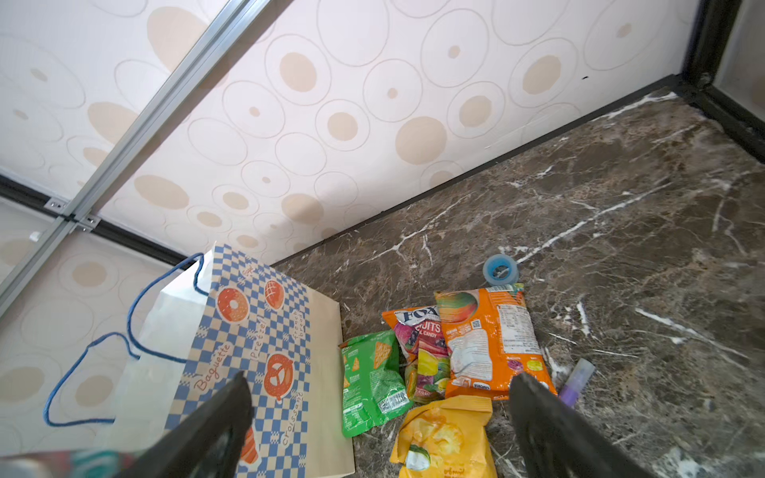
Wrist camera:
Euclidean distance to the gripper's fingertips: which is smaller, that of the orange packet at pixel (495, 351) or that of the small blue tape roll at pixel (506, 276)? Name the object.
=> orange packet
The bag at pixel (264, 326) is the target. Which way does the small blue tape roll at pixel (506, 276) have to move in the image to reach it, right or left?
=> left
